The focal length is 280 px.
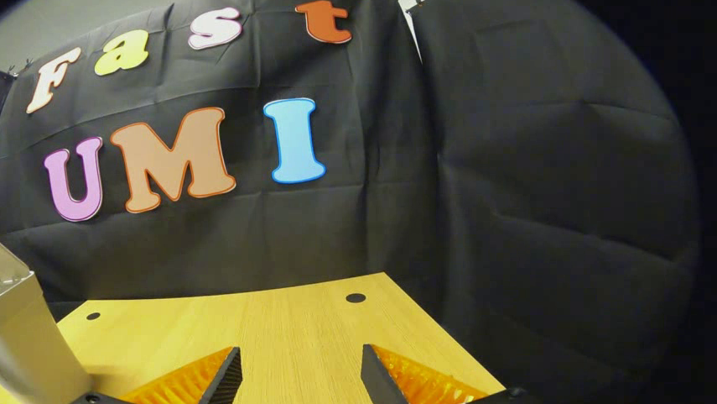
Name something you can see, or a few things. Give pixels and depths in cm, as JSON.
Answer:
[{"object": "wooden table", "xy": [302, 328], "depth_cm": 58.7}]

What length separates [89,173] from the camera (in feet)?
1.876

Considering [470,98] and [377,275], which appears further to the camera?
[377,275]

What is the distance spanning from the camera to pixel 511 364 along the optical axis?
2.134ft

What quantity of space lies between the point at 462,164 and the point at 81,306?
1.462 metres

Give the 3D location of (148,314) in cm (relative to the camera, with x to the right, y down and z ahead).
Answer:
(-61.3, 35.7, 57.7)

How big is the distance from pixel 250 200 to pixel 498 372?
3.477ft

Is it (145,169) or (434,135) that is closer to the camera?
(145,169)

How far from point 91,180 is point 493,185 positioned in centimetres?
125.4

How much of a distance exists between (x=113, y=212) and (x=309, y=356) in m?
0.784

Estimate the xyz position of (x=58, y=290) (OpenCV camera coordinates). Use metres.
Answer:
(-1.081, 0.300, 0.498)

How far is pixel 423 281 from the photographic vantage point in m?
1.027

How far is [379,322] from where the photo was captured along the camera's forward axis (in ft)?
2.043

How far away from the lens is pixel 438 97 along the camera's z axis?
3.058 ft

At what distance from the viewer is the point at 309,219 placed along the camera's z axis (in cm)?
87.3

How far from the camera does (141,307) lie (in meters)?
0.612

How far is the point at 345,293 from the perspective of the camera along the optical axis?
0.812 meters
